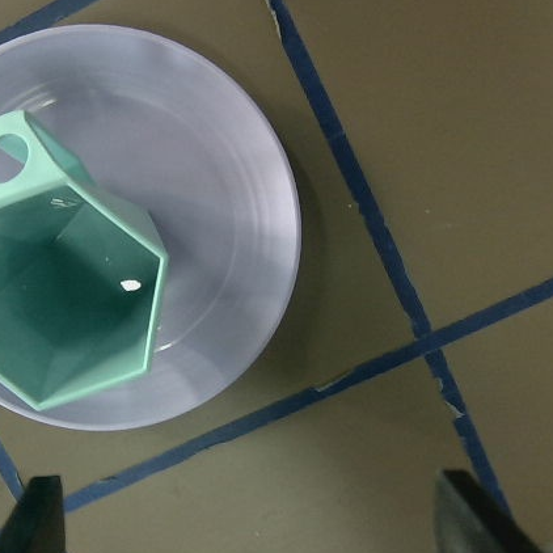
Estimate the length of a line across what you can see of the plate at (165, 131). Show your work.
Actual size: about 19.7 cm
Opposite edges: (96, 25), (96, 429)
Size in pixels = 429 - 25 = 404 px
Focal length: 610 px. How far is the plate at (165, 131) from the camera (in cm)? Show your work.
Depth = focal length * actual size / size in pixels = 610 * 19.7 / 404 = 29.7 cm
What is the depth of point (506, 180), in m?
0.310
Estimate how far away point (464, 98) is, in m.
0.304
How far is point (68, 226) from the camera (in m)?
0.312
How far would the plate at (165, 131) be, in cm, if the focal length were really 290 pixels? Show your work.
Depth = focal length * actual size / size in pixels = 290 * 19.7 / 404 = 14.1 cm
